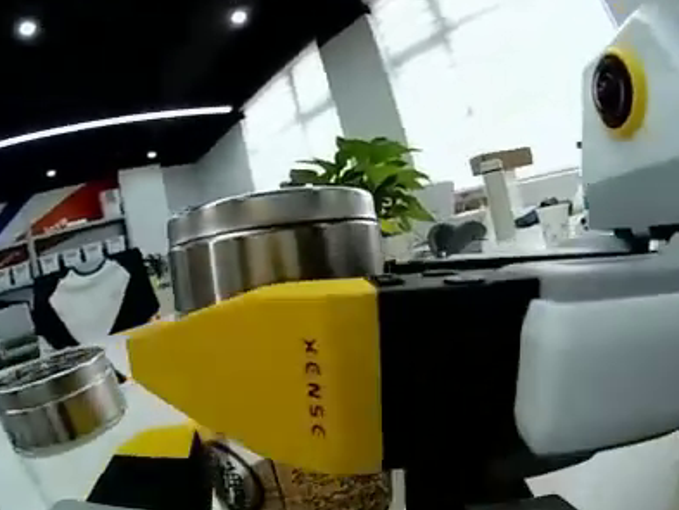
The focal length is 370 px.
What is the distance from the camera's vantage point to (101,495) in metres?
0.055

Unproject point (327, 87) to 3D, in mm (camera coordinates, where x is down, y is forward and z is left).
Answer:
(-1538, 3088, 90)

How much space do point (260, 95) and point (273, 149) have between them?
697 millimetres

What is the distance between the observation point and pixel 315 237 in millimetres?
70

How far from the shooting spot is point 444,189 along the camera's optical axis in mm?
1368

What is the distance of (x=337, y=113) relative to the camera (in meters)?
3.046

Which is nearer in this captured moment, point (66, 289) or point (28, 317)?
point (66, 289)

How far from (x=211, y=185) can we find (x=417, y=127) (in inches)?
144.25

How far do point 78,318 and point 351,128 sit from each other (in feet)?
8.501

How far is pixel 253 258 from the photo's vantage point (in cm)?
6.7

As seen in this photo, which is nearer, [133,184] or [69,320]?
[69,320]

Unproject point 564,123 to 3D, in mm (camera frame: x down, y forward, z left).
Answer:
(-772, 1749, -1340)

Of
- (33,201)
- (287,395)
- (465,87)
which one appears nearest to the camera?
(287,395)

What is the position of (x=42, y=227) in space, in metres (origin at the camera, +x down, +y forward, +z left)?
(-0.414, 3.779, 4.088)

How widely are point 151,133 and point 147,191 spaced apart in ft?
2.742

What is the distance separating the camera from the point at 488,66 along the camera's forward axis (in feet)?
6.540

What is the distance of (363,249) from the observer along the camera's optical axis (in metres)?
0.078

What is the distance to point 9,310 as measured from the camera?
2969 millimetres

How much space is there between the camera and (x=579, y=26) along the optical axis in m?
1.443

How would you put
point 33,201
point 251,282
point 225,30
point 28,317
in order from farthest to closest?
point 33,201 → point 28,317 → point 225,30 → point 251,282

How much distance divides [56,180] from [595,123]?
5624 millimetres

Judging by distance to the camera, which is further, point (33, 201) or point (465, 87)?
point (33, 201)

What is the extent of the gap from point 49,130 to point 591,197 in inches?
155.69
